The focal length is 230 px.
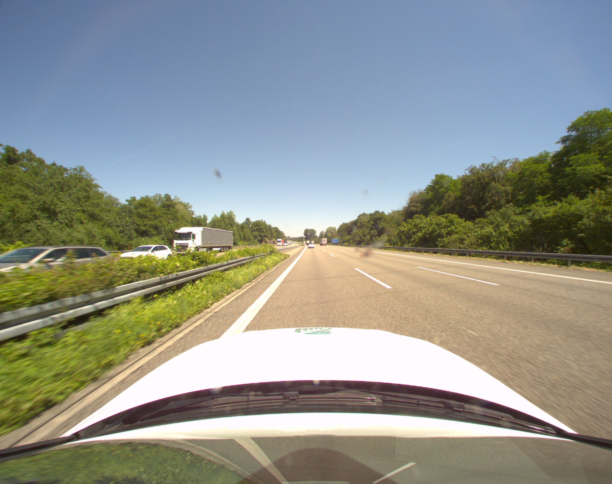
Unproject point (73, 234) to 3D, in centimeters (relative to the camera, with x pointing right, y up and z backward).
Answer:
(-2339, 63, -2263)

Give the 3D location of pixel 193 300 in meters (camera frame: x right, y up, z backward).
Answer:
(-2.76, -1.39, -5.41)

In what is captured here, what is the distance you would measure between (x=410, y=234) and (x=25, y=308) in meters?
43.4

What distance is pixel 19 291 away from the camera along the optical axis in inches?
110

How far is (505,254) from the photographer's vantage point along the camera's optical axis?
632 inches

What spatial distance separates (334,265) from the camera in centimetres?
1514

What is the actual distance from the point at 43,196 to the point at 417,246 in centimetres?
4491

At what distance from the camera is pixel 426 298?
6.08 meters

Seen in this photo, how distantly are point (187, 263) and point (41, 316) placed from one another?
3.98m

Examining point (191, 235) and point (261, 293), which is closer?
point (261, 293)

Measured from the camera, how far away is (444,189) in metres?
55.3

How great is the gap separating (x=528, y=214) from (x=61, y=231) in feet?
139

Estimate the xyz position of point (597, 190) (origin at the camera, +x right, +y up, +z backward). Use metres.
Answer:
(17.28, 2.98, -13.76)

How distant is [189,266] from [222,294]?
1339 mm

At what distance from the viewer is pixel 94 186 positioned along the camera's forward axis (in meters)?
32.8

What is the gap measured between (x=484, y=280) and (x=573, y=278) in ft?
11.4

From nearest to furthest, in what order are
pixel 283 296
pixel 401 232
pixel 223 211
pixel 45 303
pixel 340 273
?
pixel 45 303 → pixel 283 296 → pixel 340 273 → pixel 401 232 → pixel 223 211

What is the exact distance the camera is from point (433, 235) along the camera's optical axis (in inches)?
1240

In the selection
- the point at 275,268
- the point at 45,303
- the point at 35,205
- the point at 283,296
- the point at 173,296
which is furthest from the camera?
the point at 35,205

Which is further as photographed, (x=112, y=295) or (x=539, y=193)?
(x=539, y=193)

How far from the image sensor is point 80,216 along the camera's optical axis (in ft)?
85.0

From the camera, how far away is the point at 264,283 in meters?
8.75
